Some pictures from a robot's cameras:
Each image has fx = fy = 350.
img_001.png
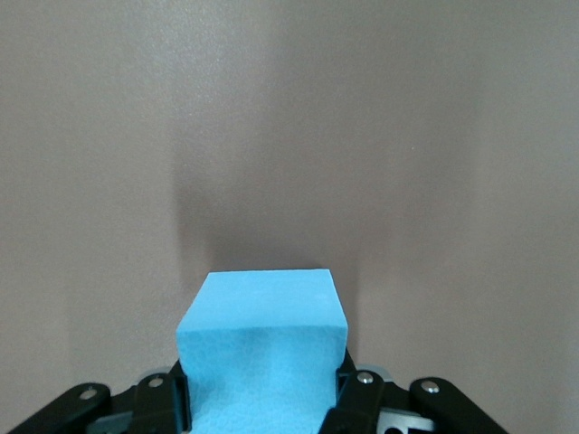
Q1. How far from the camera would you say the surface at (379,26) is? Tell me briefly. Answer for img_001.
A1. Roughly 161 millimetres.

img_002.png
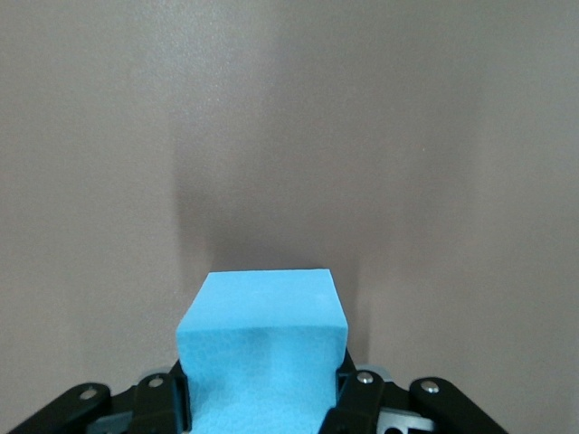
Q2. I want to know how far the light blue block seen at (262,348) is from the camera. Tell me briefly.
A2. Its depth is about 119 millimetres.

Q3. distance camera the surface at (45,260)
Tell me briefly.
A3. Depth: 169 millimetres.

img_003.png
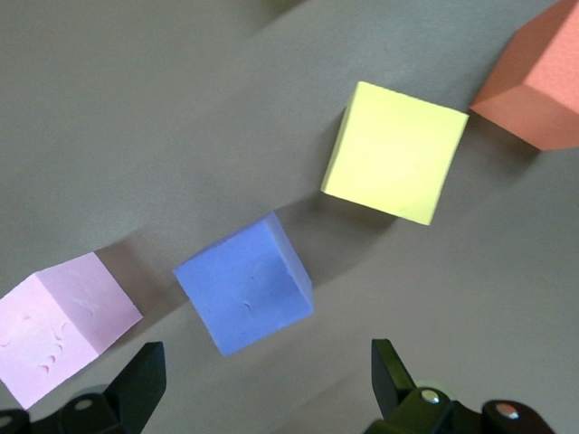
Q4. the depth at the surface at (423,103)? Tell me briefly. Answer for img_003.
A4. 182 millimetres, roughly.

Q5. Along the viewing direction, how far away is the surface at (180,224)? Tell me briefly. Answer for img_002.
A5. It's roughly 170 millimetres from the lens.

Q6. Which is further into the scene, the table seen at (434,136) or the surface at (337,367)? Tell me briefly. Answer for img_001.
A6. The table seen at (434,136) is deeper.

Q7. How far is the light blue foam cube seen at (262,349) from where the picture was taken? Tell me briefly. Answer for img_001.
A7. Depth: 120 millimetres.

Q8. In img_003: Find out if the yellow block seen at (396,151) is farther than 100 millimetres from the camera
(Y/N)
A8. Y.

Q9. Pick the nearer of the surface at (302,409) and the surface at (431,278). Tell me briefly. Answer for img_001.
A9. It's the surface at (302,409).

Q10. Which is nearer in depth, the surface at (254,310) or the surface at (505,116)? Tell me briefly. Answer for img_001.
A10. Going with the surface at (254,310).

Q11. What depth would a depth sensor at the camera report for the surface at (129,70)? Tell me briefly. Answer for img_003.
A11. Maybe 245 millimetres.

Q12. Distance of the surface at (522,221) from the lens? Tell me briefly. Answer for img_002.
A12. That's 179 millimetres.

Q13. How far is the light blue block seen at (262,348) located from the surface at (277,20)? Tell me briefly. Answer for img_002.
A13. Close to 139 millimetres.

